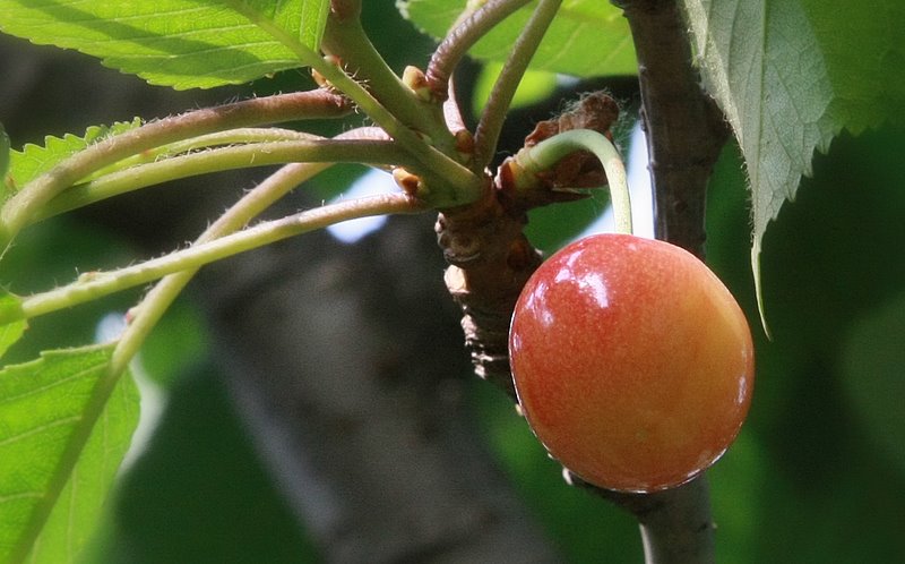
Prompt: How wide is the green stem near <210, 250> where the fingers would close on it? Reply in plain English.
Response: Width-wise, the green stem near <210, 250> comes in at 2 millimeters.

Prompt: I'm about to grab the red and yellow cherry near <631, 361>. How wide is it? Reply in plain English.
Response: Side to side, the width of the red and yellow cherry near <631, 361> is about 20 millimeters.

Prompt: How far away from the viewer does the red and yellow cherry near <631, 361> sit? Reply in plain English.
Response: The estimated depth of the red and yellow cherry near <631, 361> from the camera is 130 millimeters.

